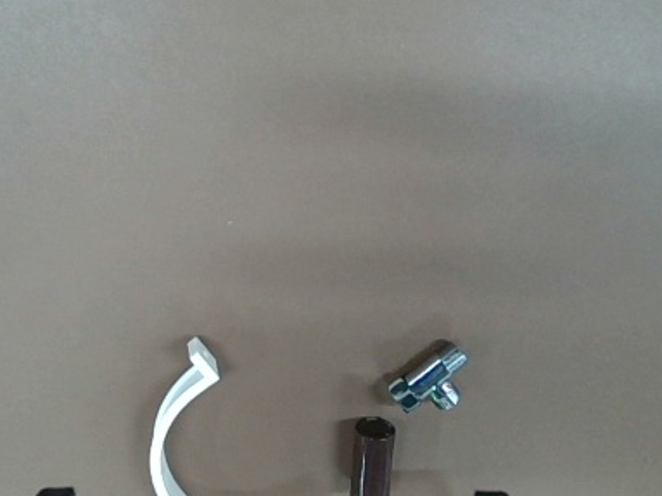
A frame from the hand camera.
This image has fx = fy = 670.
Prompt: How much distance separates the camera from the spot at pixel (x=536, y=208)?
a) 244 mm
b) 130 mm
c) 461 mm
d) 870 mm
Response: c) 461 mm

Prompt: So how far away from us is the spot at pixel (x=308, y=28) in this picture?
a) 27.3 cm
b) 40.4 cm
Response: b) 40.4 cm

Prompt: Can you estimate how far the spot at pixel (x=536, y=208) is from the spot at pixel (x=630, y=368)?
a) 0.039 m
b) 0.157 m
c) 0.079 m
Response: b) 0.157 m

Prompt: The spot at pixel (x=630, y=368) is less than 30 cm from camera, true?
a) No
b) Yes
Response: a) No

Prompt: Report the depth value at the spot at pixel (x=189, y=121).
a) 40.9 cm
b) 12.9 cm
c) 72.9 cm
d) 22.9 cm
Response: a) 40.9 cm

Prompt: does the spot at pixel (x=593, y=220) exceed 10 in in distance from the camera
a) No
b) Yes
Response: b) Yes

